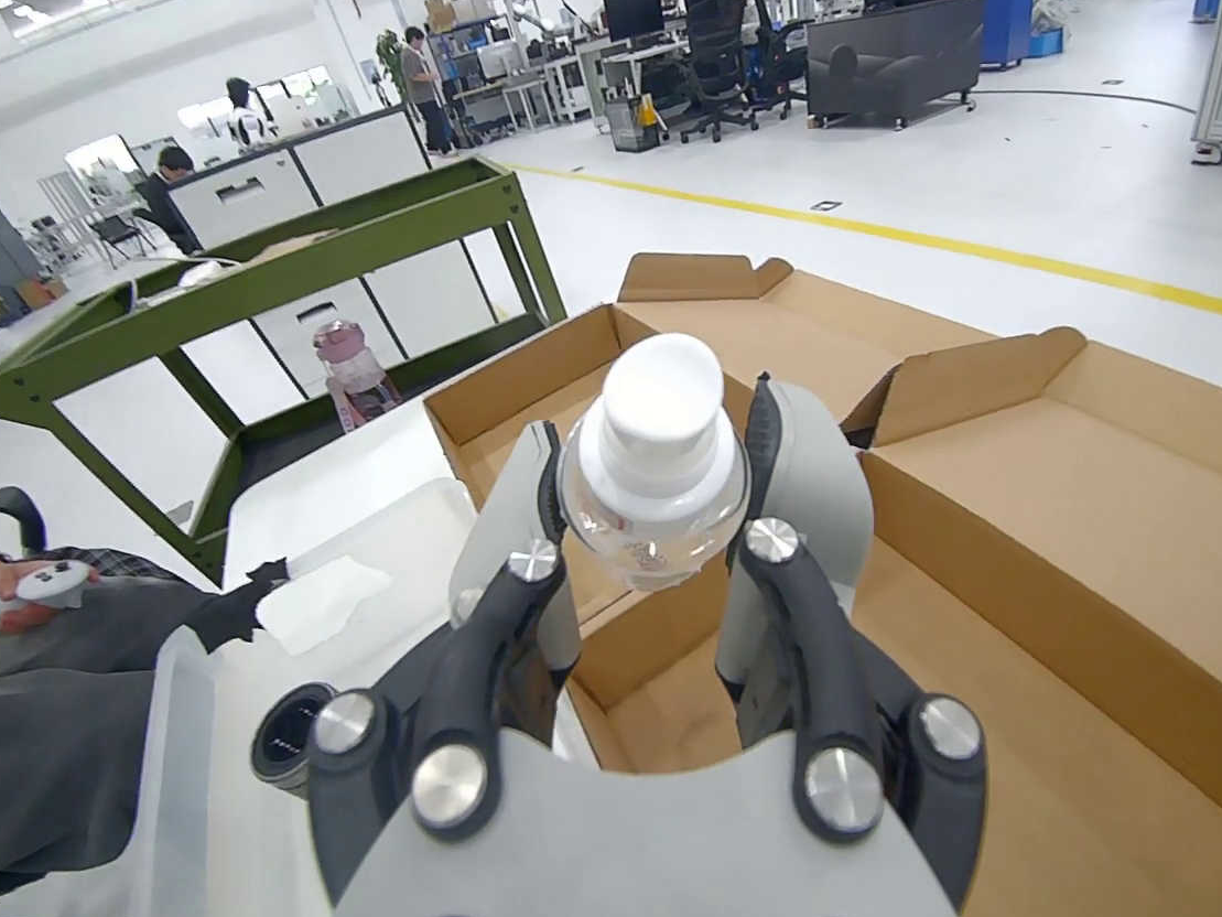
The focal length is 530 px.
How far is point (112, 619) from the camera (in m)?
0.575
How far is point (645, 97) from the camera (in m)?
4.061
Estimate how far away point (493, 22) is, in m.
5.366
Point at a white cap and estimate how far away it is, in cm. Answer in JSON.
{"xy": [657, 435], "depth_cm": 8.0}
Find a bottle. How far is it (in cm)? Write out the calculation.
Pixel: (363, 391)
Edges: (327, 382), (375, 358)
Size in pixels = √((375 - 327)² + (382 - 358)²) = 54 px
Physical size ≈ 8.8 cm
Distance from the camera = focal length × physical size / size in pixels = 530 × 8.8 / 54 = 86.4 cm
